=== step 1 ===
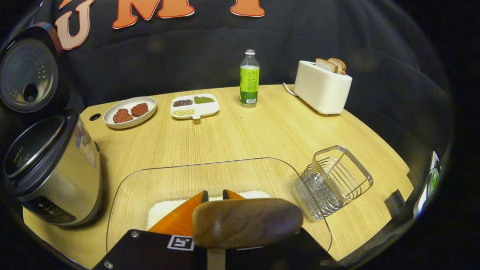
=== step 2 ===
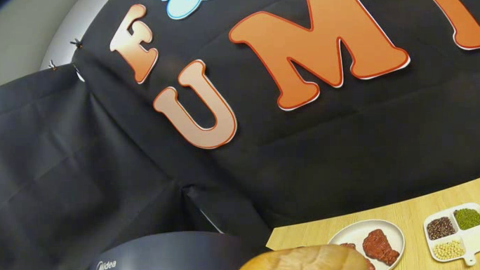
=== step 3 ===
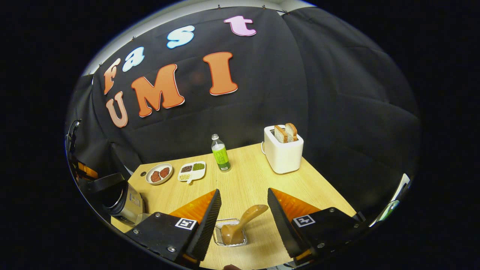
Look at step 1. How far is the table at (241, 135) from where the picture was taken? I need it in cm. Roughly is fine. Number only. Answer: 39
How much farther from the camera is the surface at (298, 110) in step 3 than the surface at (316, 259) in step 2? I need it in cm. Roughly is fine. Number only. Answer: 70
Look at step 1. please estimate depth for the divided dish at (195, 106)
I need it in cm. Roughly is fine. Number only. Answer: 49
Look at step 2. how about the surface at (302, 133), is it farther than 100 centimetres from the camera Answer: No.
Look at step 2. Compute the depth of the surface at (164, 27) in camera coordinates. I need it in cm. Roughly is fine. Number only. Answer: 64
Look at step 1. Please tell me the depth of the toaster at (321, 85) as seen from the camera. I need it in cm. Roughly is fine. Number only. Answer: 44
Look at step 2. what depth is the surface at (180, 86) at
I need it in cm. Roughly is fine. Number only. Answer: 72
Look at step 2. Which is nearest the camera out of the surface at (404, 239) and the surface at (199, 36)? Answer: surface at (404, 239)
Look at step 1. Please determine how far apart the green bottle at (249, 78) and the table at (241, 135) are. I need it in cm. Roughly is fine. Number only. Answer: 20
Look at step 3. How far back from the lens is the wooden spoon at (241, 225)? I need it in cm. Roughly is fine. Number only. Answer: 18
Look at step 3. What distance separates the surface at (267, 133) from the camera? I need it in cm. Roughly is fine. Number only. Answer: 52
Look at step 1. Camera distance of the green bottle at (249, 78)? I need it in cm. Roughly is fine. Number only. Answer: 45
